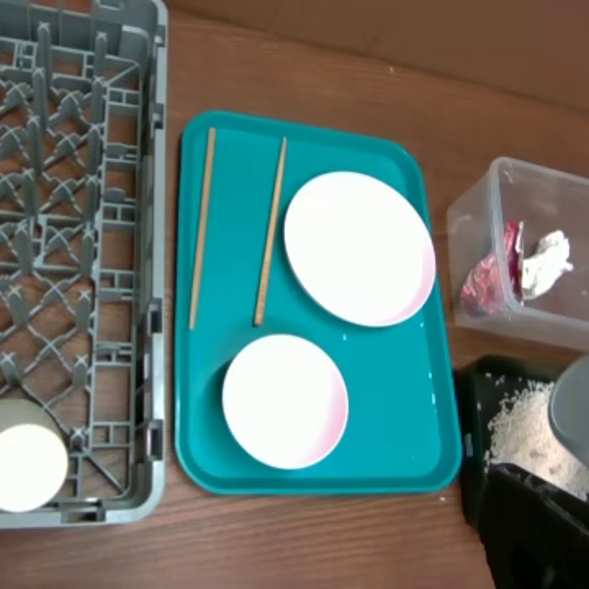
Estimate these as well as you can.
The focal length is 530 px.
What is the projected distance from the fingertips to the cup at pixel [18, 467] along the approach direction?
18.7 cm or so.
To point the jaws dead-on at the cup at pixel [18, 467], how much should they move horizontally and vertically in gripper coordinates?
Move 13.5 cm to the left and 17.8 cm down.
